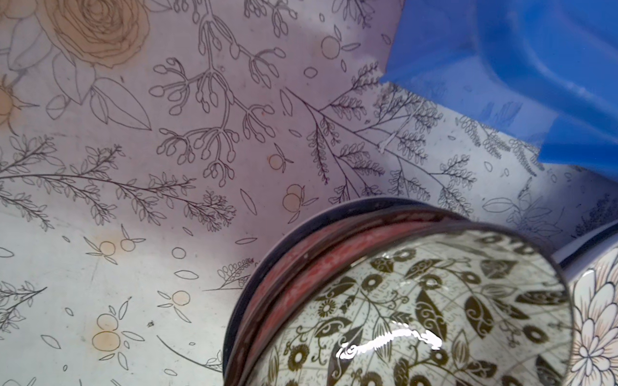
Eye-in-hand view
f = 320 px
point column 130, row 8 camera distance	14.4 centimetres
Euclidean distance point column 480, row 144 to point column 448, row 137	2.0 centimetres
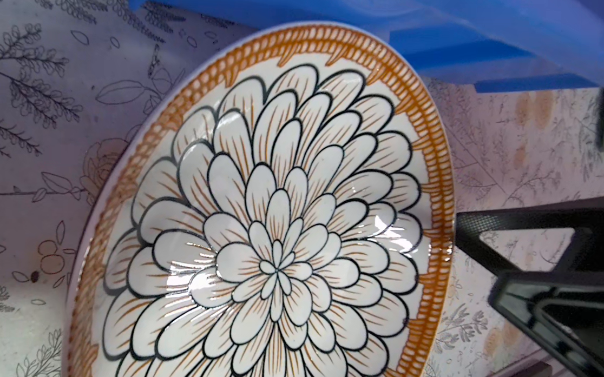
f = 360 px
point column 160, row 364 camera distance	13.6 centimetres
Euclidean distance point column 554, row 303 to point column 166, row 255	14.9 centimetres
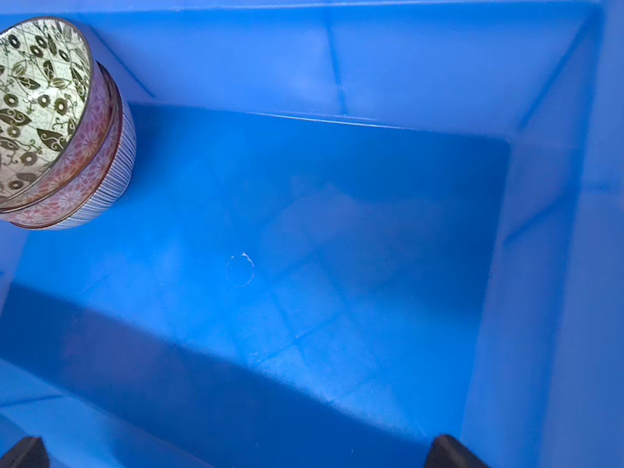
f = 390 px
point column 299, row 451 camera distance	22.1 centimetres
Euclidean distance point column 232, row 14 to point column 417, row 296	16.8 centimetres
